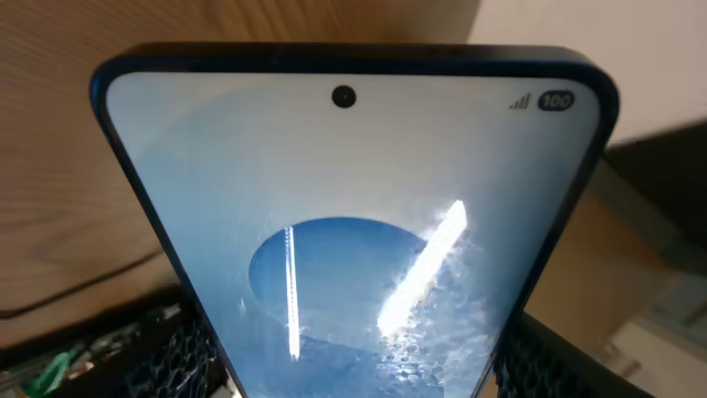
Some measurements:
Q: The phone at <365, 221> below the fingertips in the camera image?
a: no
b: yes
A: a
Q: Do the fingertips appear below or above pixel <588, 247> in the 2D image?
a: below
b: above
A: a
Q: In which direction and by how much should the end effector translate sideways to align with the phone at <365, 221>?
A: Right by 0.003 metres
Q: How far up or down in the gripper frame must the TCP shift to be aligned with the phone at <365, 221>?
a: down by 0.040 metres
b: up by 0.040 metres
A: b
